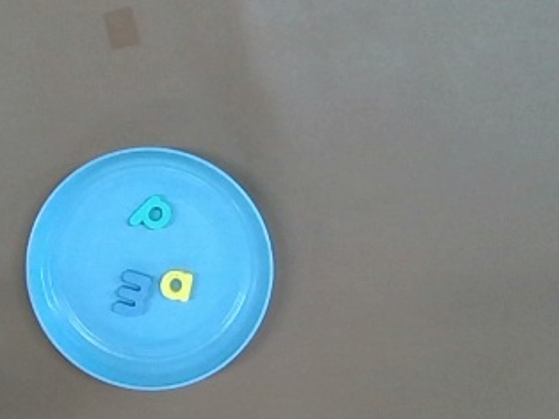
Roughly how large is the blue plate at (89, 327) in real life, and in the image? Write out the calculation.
Actual size: about 20.0 cm
Edges: (25, 269), (275, 269)
Size in pixels = 275 - 25 = 250 px
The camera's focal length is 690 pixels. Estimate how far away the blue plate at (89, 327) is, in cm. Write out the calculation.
Depth = focal length * actual size / size in pixels = 690 * 20.0 / 250 = 55.2 cm
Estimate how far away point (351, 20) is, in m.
0.55
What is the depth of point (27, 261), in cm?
54.8
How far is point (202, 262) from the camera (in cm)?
56.8
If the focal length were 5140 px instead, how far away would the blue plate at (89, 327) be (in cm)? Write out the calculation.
Depth = focal length * actual size / size in pixels = 5140 * 20.0 / 250 = 411.2 cm
